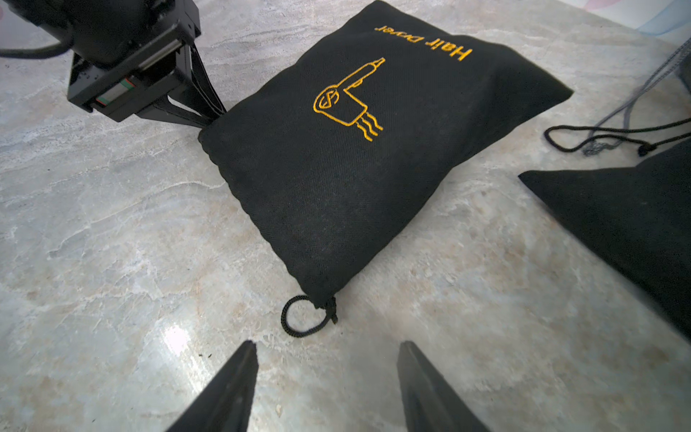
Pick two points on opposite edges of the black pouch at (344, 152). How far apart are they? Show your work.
Actual span ~ 21.2 cm
Opposite edges: (260, 233), (467, 36)
Span in the image = sqrt((467 - 260)**2 + (233 - 36)**2) = 286 px
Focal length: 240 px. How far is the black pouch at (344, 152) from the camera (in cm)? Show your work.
Depth = focal length * actual span / span in the image = 240 * 21.2 / 286 = 17.8 cm
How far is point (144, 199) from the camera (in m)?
0.236
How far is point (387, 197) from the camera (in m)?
0.167
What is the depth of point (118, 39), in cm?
14.4
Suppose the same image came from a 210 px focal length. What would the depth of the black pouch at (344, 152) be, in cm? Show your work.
Depth = focal length * actual span / span in the image = 210 * 21.2 / 286 = 15.6 cm
